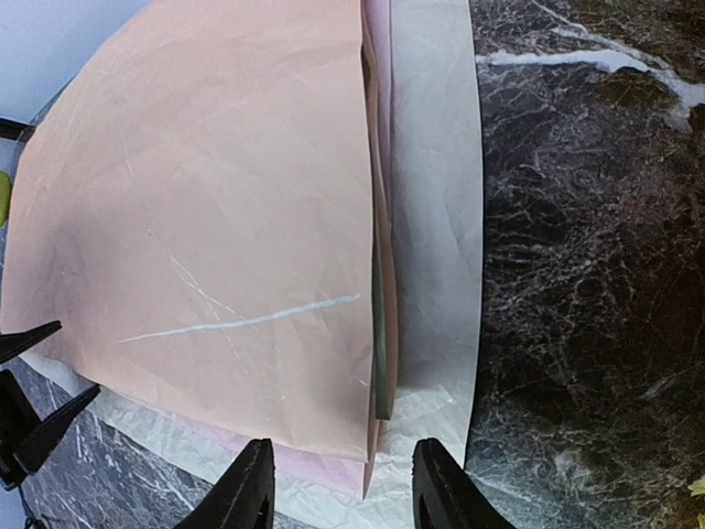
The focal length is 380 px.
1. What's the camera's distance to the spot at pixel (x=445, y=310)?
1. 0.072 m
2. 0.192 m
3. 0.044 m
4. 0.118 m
4. 0.118 m
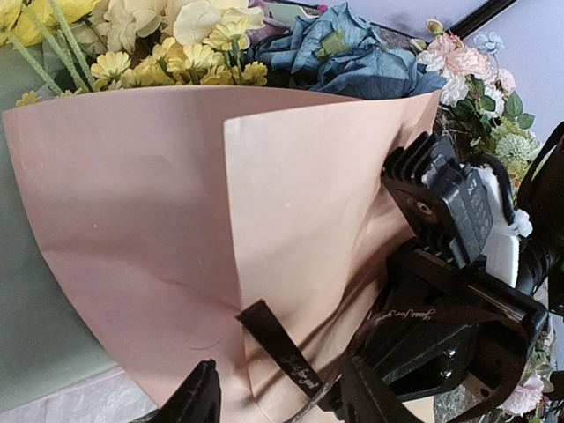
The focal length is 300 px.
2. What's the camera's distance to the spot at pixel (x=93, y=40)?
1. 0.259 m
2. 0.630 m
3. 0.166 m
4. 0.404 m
3. 0.166 m
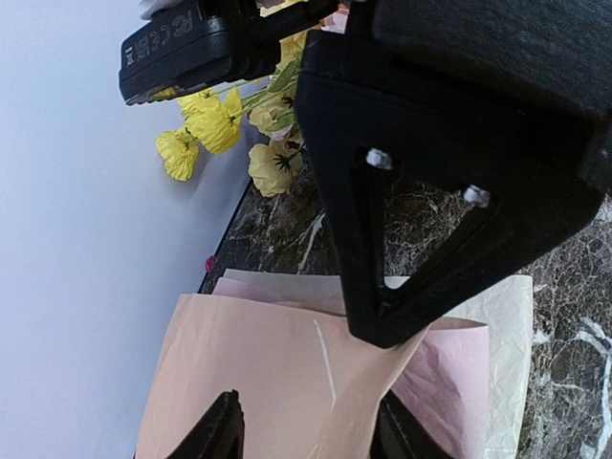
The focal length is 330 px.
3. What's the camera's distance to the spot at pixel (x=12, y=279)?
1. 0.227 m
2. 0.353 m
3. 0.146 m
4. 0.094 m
1. 0.227 m
